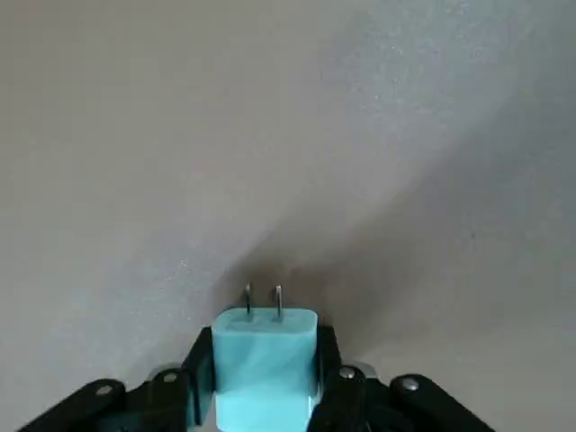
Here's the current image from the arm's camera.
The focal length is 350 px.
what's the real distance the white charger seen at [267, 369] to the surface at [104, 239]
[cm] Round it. 10 cm
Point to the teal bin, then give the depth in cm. not in frame
